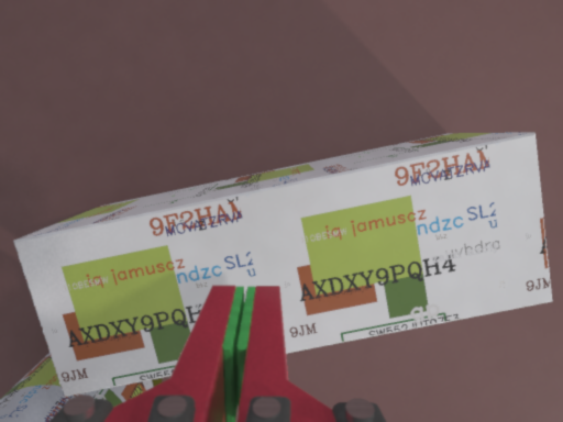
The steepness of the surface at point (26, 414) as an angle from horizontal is 90 degrees.
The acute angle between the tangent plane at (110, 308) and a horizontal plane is 0 degrees.
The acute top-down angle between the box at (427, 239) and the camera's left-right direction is 12 degrees.
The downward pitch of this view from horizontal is 80 degrees.
